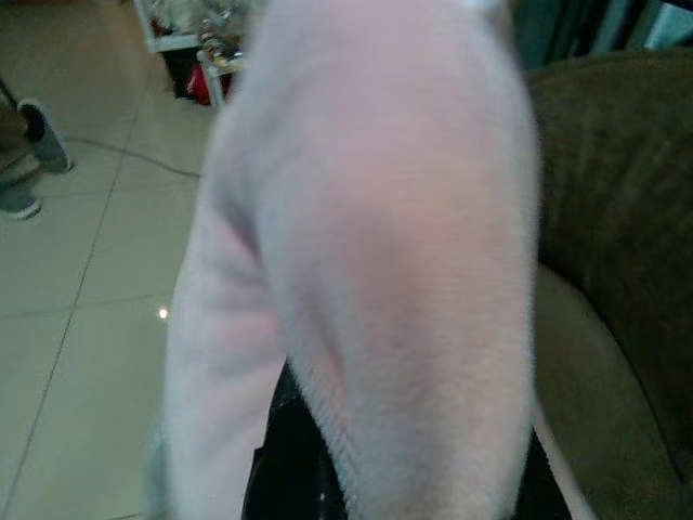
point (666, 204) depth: 556 millimetres
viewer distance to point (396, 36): 74 millimetres
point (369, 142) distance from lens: 66 millimetres
